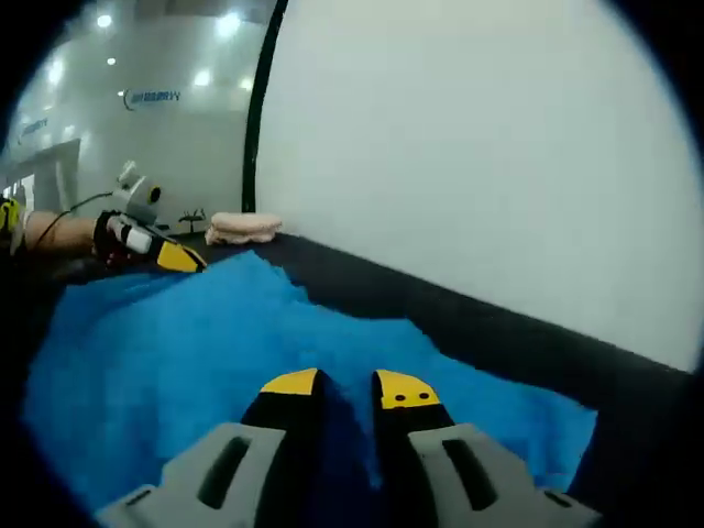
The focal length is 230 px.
In three-dimensional space, how far apart are the spot at (366, 184) and the spot at (187, 354), in centimeters? Just the number. Answer: 38.9
Which is farther out, the spot at (185, 172) or the spot at (384, 135)? Answer: spot at (185, 172)
Looking at this photo, what's the depth of the spot at (187, 354), in centimeters? Just the number. Answer: 11.2
Depth-wise, the spot at (202, 158) or the spot at (366, 184): which comes first? Answer: spot at (366, 184)
Depth to the spot at (503, 204), please. (Unit: centimeters) Just the number. Answer: 24.5
The spot at (448, 196) is how far from the camera, in centimeters? Just the number. Answer: 30.3
need distance the spot at (384, 135) to the spot at (448, 196)
(Unit: centimeters) Just the number. Answer: 16.2
